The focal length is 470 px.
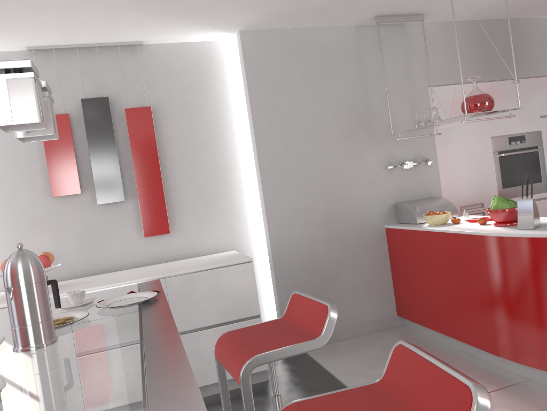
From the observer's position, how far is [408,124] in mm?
4159

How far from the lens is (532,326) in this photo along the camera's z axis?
271cm

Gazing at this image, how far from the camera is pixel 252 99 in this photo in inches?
148

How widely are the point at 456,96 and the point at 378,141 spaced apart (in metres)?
0.91

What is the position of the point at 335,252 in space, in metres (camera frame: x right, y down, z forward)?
(0.52, 0.39, 3.96)

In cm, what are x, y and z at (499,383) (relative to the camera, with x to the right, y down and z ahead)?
(134, 105, 280)

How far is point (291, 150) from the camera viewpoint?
385cm

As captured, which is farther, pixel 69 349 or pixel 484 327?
pixel 484 327

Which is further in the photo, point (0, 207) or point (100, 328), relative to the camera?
point (0, 207)

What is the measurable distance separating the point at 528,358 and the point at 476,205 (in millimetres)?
1878

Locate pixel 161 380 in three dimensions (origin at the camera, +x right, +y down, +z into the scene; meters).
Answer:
(-0.22, 0.34, 0.91)

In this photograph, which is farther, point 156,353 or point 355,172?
point 355,172

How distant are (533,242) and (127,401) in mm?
2480

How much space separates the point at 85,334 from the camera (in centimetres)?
135

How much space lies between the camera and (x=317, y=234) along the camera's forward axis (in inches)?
154

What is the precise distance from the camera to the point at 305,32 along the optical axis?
12.8ft

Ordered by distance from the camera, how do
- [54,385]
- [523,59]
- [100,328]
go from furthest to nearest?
[523,59]
[100,328]
[54,385]

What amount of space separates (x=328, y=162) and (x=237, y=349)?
2.36 meters

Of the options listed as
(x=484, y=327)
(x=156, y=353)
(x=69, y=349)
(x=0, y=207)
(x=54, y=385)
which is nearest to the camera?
(x=54, y=385)

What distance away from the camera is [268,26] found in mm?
3737

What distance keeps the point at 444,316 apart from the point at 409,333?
0.51 meters

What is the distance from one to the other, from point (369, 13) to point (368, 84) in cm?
56

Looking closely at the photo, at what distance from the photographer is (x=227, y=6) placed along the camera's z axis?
10.6 ft
